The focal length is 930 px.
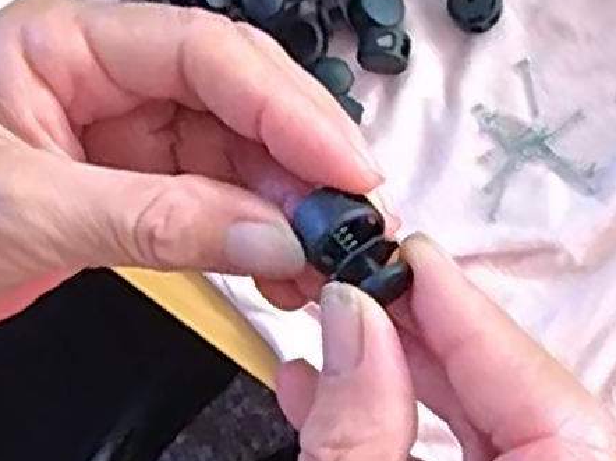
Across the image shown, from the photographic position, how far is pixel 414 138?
30.8 cm

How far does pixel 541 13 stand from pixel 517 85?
1.07 inches

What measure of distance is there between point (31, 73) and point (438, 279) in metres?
0.095

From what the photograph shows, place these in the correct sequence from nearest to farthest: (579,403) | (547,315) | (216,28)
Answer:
(579,403) → (216,28) → (547,315)

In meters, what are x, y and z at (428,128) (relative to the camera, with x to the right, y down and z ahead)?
(0.040, -0.034, 0.309)

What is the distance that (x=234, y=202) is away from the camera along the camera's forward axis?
7.44 inches

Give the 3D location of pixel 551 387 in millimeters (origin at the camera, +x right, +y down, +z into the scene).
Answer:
(40, 26, 161)

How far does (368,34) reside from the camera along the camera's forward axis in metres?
0.302

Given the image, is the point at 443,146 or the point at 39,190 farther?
the point at 443,146

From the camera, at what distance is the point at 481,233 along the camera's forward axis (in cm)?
30.3

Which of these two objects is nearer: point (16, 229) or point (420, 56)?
point (16, 229)

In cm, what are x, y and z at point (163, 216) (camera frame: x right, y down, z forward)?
(-2.9, -0.3, 18.8)

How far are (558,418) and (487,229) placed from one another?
151mm

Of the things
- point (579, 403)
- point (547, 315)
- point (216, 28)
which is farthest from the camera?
point (547, 315)

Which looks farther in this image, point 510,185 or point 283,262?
point 510,185

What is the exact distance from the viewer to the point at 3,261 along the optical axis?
0.646 feet

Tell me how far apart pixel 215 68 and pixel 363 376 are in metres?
0.067

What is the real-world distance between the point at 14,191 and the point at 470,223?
0.159 meters

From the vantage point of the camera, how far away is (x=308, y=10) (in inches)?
12.39

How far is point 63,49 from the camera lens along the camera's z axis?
0.633 feet

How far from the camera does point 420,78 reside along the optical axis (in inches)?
12.24

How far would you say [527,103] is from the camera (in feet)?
1.027

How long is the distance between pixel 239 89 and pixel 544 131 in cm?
15.7
